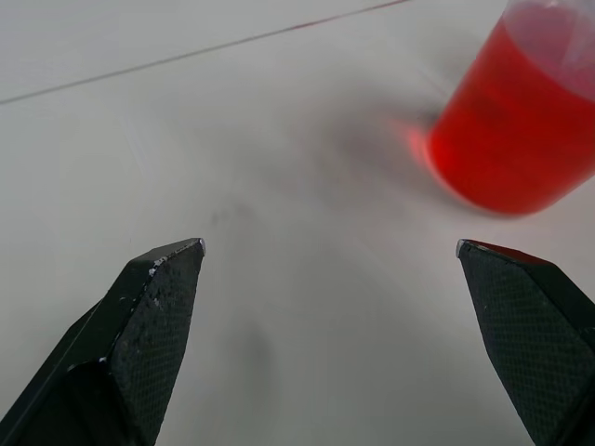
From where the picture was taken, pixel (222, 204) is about 0.167 metres away.
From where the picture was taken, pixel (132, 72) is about 0.212 metres away.
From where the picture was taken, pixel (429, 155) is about 0.214 metres away.
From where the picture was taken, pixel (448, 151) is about 0.195 metres away.
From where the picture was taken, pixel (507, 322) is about 0.078 metres away.
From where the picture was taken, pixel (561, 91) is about 0.142 metres away.
